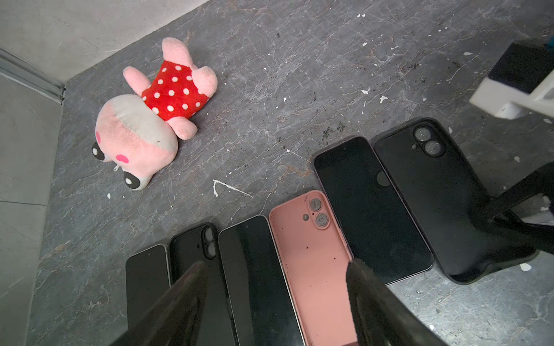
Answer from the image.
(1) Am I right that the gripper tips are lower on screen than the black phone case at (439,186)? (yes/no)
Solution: Yes
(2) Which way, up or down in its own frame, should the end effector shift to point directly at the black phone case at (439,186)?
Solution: Down
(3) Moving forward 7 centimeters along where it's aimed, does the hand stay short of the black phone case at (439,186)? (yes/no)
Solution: Yes
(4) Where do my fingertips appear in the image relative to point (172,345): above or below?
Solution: Above
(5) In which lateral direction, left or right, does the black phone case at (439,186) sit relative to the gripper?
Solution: Right
